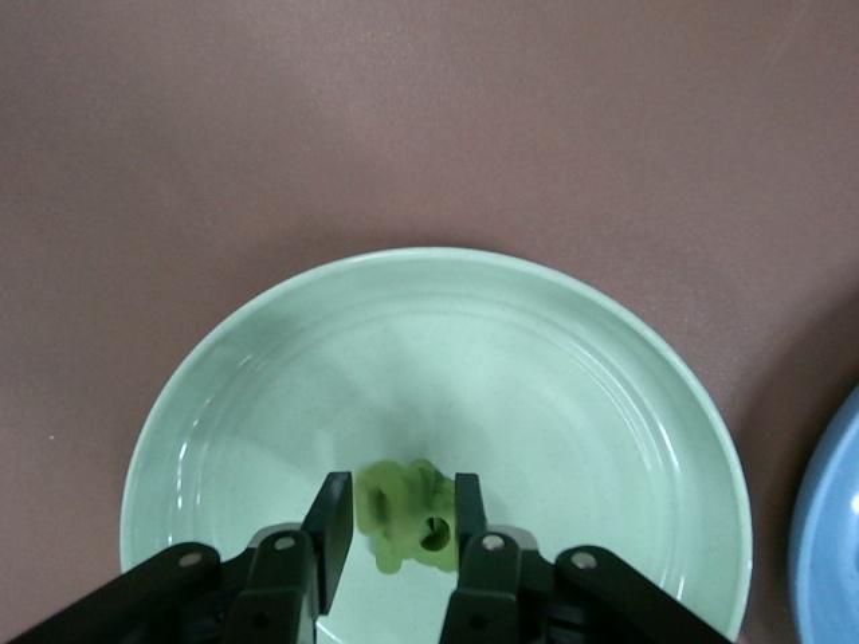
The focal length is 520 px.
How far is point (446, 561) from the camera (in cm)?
16.4
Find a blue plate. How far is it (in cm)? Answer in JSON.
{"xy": [835, 525], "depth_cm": 17.4}
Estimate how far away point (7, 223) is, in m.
0.18
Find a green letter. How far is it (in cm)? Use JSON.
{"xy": [410, 513], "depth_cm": 16.4}
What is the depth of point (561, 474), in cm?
18.0
